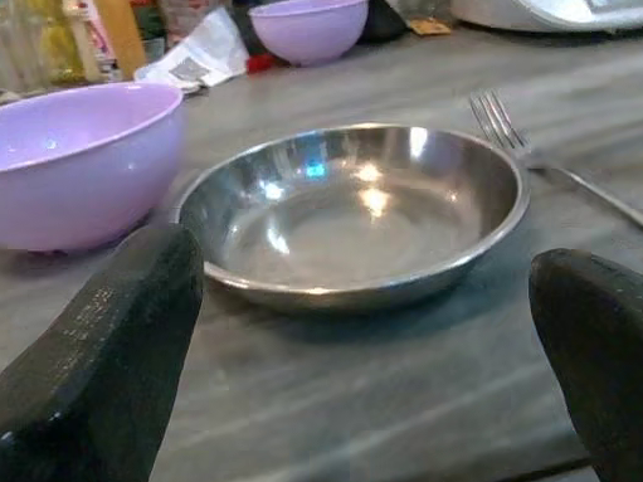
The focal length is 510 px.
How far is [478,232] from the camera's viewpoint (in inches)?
8.66

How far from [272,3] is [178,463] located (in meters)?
0.61

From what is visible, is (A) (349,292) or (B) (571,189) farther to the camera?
(B) (571,189)

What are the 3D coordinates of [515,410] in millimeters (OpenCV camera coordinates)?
(60, 52, 156)

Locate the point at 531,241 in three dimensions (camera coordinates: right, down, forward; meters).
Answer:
(0.095, 0.000, 0.228)

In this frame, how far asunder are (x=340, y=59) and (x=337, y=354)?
48.1 cm

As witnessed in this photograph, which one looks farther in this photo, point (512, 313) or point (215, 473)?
point (512, 313)

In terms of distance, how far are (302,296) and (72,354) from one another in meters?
0.12

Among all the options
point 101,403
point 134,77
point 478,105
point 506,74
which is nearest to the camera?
point 101,403

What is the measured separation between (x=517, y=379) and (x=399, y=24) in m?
0.58

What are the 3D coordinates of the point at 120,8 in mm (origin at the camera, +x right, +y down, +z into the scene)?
(-210, -243, 529)

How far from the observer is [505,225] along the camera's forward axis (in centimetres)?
18.2

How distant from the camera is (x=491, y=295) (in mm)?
201

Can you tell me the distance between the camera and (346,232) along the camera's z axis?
0.25 m

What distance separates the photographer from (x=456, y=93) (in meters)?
0.42

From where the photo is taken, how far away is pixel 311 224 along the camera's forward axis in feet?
0.84

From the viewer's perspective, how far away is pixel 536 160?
29.1 cm

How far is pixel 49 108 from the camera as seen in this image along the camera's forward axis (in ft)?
1.06

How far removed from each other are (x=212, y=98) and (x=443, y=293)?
392 mm

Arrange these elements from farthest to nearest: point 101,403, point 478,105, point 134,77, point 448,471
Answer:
point 134,77 → point 478,105 → point 448,471 → point 101,403

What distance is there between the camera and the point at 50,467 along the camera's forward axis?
57 mm

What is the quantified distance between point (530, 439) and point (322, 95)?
1.264 feet

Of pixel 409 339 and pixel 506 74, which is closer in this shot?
pixel 409 339
